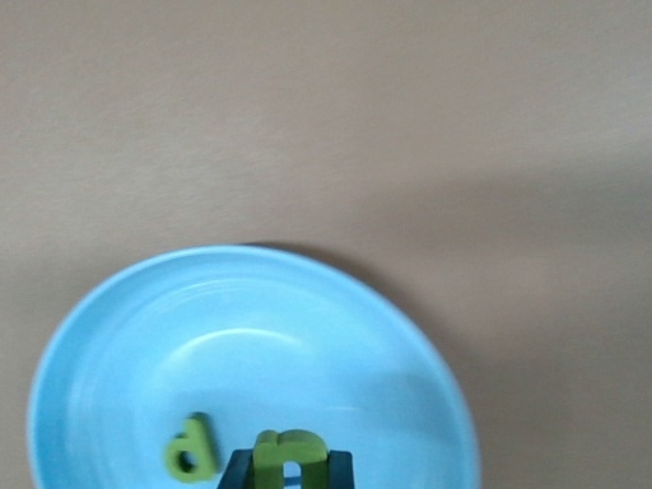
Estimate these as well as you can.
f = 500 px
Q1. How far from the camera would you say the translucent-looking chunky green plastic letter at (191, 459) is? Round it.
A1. ~0.24 m

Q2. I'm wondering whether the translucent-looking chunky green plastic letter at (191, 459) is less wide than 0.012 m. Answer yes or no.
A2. No

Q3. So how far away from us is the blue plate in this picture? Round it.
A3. ~0.22 m

